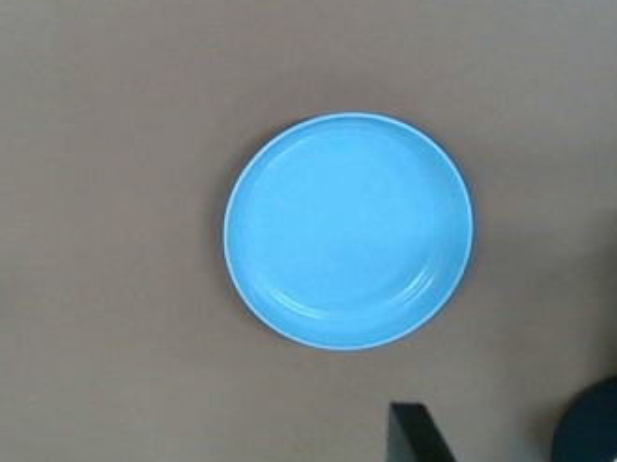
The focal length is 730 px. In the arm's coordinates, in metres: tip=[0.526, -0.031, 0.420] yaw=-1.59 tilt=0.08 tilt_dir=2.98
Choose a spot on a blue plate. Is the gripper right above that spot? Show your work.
Blue plate: pixel (350, 231)
Where the gripper would land: (216, 126)
Error right in the picture ≈ 0.109 m
Error up in the picture ≈ -0.087 m
Picture right, in the arm's axes = (cos(yaw), sin(yaw)) = (cos(-1.59), sin(-1.59)) = (-0.019, -1.000)
Picture up, in the arm's axes = (-sin(yaw), cos(yaw)) = (1.000, -0.019)
Move = error right * picture right + error up * picture up = 0.109 * (-0.019, -1.000) + (-0.087) * (1.000, -0.019) = (-0.089, -0.107) m
Goal = tip + move = (0.526, -0.031) + (-0.089, -0.107) = (0.437, -0.138) m
Length of the move = sqrt((-0.089)^2 + (-0.107)^2) = 0.139 m
Lined up (within 0.02 m)? 0.139 >= 0.02, so no
